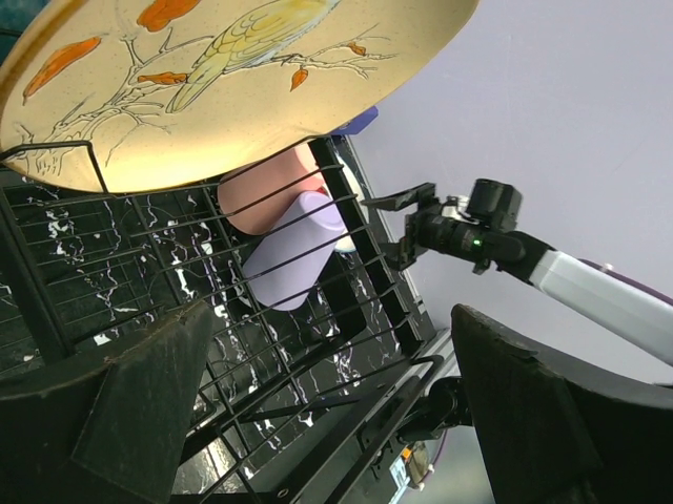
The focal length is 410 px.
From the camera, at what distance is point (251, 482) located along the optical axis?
0.430 meters

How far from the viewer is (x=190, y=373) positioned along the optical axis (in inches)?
4.89

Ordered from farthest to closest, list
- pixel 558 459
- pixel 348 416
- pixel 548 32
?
pixel 548 32 > pixel 348 416 > pixel 558 459

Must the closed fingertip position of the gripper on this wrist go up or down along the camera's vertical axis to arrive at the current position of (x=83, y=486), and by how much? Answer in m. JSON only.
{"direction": "down", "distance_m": 0.023}

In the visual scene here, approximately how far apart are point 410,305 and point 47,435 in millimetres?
770

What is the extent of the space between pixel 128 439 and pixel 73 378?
0.072 ft

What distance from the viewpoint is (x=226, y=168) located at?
0.267 m

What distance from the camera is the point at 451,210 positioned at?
0.652m

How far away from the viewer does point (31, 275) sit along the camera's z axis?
13.0cm

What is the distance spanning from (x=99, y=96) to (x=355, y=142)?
76.1 cm

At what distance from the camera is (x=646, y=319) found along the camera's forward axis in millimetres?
443

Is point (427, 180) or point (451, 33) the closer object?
point (451, 33)

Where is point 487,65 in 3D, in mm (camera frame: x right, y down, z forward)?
(278, -355, 757)

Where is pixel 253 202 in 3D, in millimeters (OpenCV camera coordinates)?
(-94, -60, 461)

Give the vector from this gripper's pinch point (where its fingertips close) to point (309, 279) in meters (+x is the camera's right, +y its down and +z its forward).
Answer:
(-0.031, 0.008, 0.323)

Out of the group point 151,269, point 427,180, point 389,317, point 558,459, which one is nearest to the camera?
point 558,459

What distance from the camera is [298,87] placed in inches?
8.96

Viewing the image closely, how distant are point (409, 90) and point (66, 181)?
2.558 feet

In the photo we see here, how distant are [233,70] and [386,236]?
26.02 inches

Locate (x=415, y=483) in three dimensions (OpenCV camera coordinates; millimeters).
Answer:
(120, 351, 625)

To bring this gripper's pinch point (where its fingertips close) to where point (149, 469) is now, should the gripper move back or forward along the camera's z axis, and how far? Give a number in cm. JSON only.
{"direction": "back", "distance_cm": 5.1}

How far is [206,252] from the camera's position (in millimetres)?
486

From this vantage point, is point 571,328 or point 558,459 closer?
point 558,459

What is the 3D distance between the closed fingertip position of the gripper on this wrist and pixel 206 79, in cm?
11.8

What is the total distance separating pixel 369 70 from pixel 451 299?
723 mm

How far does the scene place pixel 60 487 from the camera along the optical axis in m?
0.069

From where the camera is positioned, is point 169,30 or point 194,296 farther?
point 194,296
